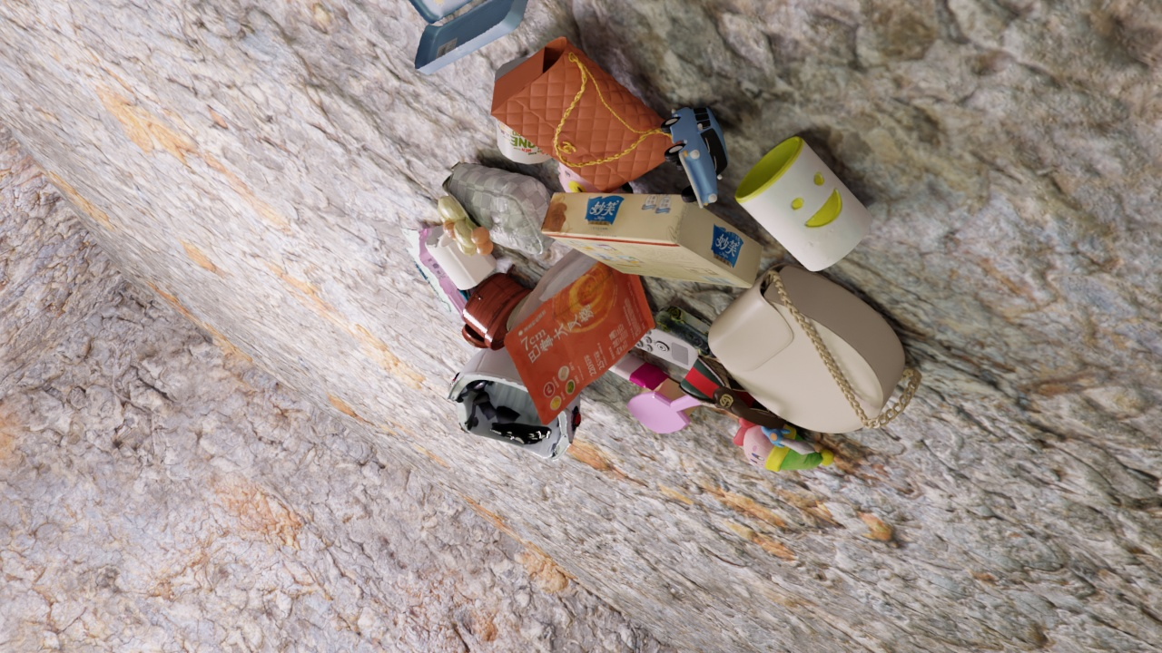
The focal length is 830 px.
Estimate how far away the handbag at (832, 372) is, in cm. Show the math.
Edge pixels: (755, 282), (892, 418)
Actual size parallel to the image plane: about 22.9 cm
Size in the image = sqrt((892 - 755)^2 + (418 - 282)^2) = 193 px
Distance = focal length * actual size / size in the image = 830 * 22.9 / 193 = 98.5 cm
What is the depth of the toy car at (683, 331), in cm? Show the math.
Edge pixels: (654, 317), (711, 352)
Actual size parallel to the image plane: about 9.2 cm
Size in the image = sqrt((711 - 654)^2 + (352 - 317)^2) = 67 px
Distance = focal length * actual size / size in the image = 830 * 9.2 / 67 = 114.0 cm
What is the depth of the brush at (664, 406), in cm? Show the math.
Edge pixels: (642, 391), (687, 425)
Actual size parallel to the image plane: about 8.9 cm
Size in the image = sqrt((687 - 642)^2 + (425 - 391)^2) = 56 px
Distance = focal length * actual size / size in the image = 830 * 8.9 / 56 = 131.9 cm
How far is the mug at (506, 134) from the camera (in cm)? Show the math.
Edge pixels: (504, 63), (527, 165)
Actual size parallel to the image plane: about 11.8 cm
Size in the image = sqrt((527 - 504)^2 + (165 - 63)^2) = 105 px
Distance = focal length * actual size / size in the image = 830 * 11.8 / 105 = 93.3 cm
